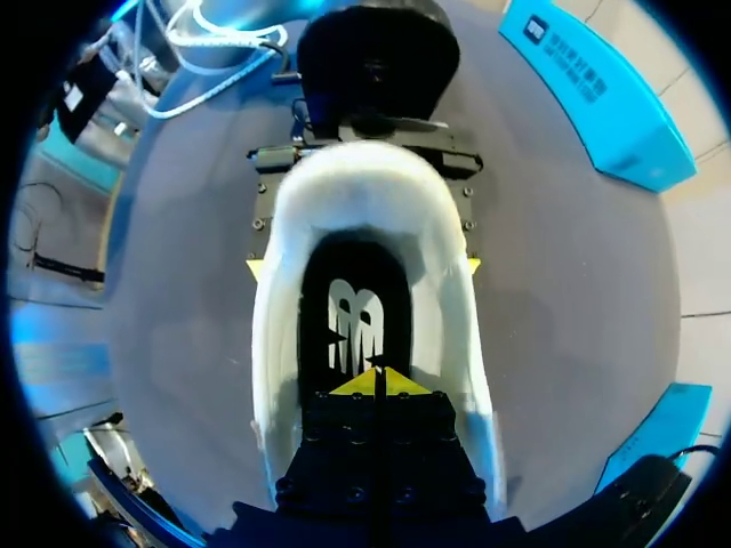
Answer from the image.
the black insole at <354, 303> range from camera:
4.6 in
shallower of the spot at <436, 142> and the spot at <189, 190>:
The spot at <436, 142>
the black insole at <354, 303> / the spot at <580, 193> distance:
10.3 in
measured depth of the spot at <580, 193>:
7.2 in
